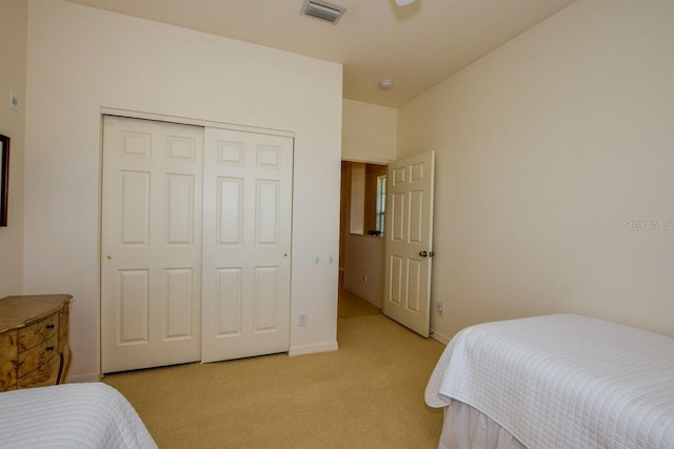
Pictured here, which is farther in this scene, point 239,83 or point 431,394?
point 239,83

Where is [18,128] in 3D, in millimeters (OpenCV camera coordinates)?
(-2108, -634, 1982)

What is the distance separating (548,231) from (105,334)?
3410 millimetres

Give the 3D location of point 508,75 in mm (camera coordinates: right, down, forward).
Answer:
(1418, -1239, 2482)

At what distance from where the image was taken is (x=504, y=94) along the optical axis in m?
2.51

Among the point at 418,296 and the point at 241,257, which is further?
the point at 418,296

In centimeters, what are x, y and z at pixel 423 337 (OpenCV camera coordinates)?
(94, 122, 325)

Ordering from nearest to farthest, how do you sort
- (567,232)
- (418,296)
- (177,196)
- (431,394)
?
1. (431,394)
2. (567,232)
3. (177,196)
4. (418,296)

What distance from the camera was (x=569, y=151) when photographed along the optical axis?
2047 mm

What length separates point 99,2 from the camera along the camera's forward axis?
213 cm

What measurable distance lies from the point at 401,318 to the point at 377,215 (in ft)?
7.36

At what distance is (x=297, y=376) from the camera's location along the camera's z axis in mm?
2393

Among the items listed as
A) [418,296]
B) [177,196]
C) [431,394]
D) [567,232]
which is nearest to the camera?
[431,394]

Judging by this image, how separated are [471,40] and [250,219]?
2.40m

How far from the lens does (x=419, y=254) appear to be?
3303mm

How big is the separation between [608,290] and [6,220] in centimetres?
371

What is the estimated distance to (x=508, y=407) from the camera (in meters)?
1.29

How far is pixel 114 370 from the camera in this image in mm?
2348

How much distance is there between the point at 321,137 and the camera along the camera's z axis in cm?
283

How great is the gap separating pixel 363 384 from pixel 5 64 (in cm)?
319

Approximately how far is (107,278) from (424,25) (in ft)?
10.2

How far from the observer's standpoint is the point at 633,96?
173 cm
